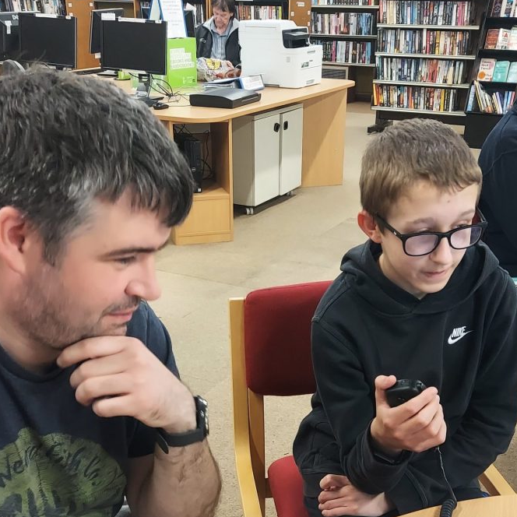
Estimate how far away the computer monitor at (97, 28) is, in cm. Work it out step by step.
Opposite edges: (118, 8), (91, 53)
True size ≈ 40.4 cm
Size in the image = √((118 − 91)² + (53 − 8)²) = 52 px
Focal length ≈ 660 px
Distance = focal length × true size ÷ size in the image = 660 × 40.4 ÷ 52 = 512.8 cm
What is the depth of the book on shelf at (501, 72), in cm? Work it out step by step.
Opposite edges: (503, 60), (498, 82)
True size ≈ 20.3 cm
Size in the image = √((503 − 498)² + (82 − 60)²) = 23 px
Distance = focal length × true size ÷ size in the image = 660 × 20.3 ÷ 23 = 582.5 cm
